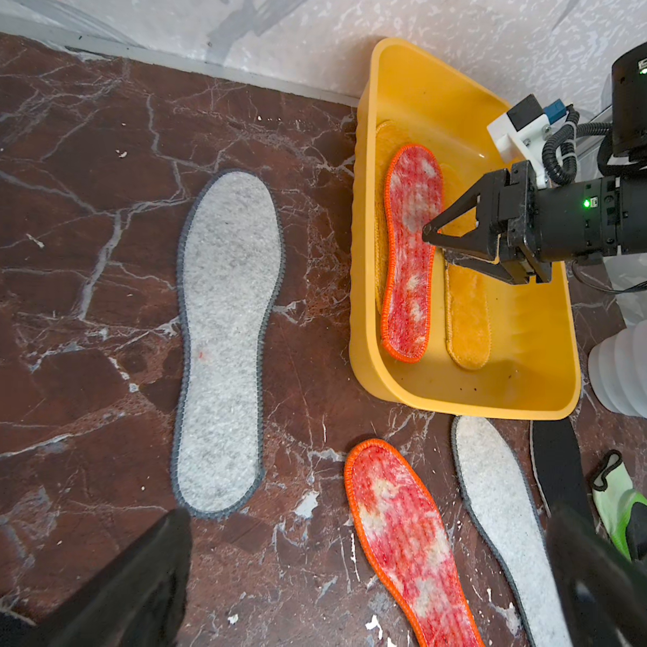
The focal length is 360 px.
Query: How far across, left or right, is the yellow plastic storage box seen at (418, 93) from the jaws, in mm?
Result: right by 54
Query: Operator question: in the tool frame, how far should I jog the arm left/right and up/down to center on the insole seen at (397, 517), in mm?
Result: right by 21, down by 187
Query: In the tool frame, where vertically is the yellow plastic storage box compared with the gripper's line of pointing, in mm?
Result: up by 119
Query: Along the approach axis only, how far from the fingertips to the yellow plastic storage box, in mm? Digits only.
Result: 422
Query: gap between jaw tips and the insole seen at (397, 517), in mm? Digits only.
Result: 234
